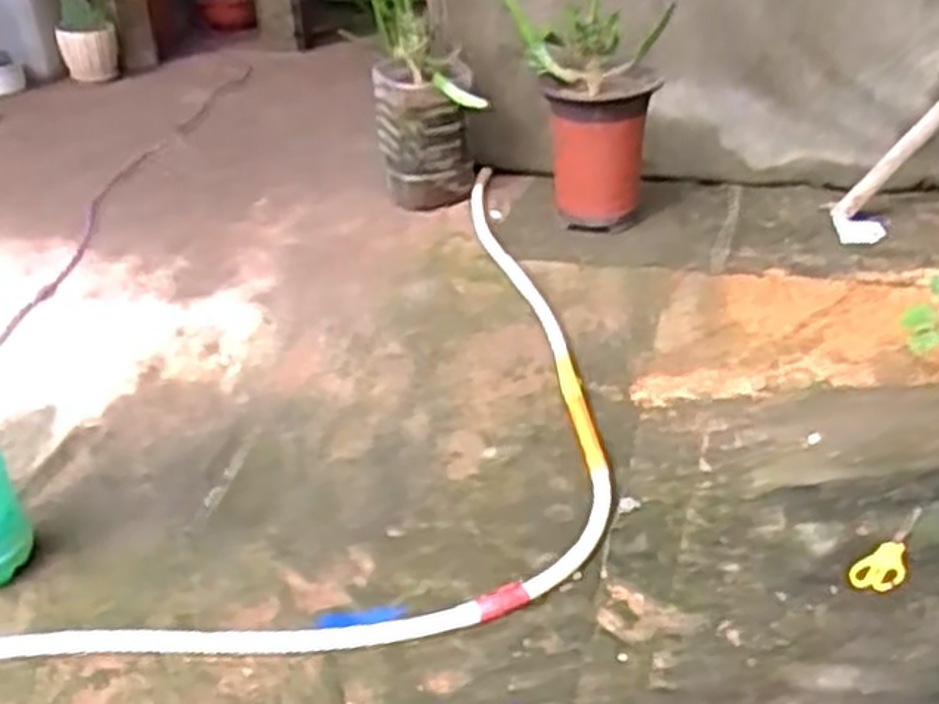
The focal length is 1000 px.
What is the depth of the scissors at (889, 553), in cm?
100.7
